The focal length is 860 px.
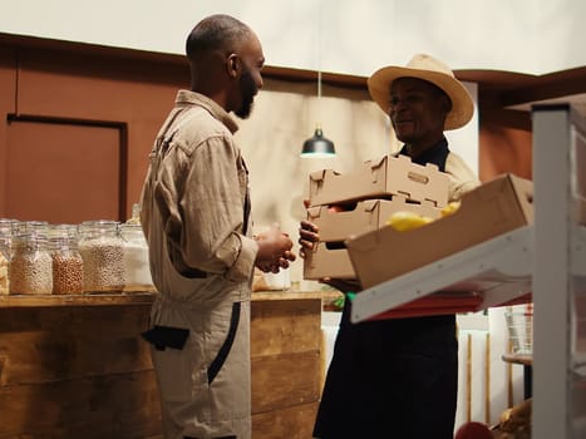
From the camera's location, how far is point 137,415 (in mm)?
2684

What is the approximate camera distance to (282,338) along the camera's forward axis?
10.1ft

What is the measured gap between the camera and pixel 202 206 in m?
2.14

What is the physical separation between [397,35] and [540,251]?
677 cm

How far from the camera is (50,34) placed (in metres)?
5.99

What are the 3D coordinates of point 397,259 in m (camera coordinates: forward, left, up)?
(1.37, -0.16, -0.06)

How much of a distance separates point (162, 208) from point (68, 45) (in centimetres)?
437

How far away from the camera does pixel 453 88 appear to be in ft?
8.46

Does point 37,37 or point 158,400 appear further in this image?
point 37,37

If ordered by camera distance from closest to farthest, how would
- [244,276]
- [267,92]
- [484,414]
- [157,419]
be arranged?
[244,276] < [157,419] < [484,414] < [267,92]

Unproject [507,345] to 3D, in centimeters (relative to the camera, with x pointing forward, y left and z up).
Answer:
(464, -116, -68)

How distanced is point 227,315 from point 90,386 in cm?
62

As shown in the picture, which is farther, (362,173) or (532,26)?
(532,26)

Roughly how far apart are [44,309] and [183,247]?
564 millimetres

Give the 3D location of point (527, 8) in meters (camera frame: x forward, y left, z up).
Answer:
(7.99, -2.17, 1.96)

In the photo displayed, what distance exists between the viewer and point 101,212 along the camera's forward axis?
6.67 meters

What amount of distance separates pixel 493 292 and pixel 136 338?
1.28 metres

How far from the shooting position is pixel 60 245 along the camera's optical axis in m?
2.56

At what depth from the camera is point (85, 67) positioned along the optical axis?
6529 mm

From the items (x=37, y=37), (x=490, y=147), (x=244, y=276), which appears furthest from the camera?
(x=490, y=147)

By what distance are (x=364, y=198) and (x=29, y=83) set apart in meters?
4.61

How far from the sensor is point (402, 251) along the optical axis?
1357 millimetres

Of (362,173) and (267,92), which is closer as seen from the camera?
(362,173)
